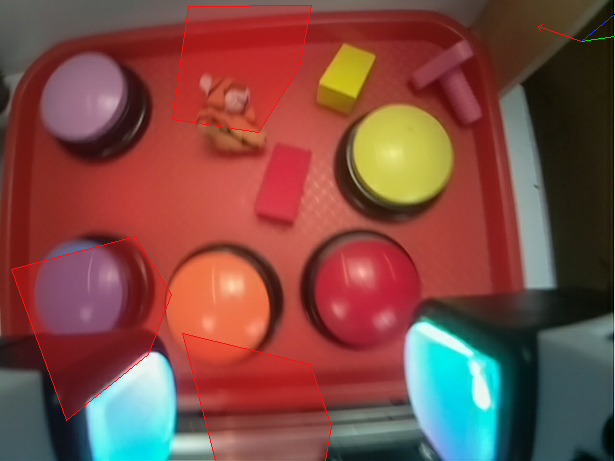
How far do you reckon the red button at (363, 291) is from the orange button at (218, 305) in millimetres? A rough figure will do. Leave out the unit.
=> 97
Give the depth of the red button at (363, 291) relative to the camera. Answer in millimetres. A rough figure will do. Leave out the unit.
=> 211
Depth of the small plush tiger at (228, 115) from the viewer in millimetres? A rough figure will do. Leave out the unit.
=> 225
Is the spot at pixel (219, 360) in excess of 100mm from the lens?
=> yes
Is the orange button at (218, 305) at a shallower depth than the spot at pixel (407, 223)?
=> yes
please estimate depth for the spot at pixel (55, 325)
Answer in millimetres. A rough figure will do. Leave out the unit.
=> 216
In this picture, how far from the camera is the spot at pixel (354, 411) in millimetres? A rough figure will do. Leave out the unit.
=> 229
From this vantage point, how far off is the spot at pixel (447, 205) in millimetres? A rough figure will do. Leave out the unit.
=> 249
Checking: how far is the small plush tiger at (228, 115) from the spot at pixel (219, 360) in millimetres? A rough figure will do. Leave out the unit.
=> 171
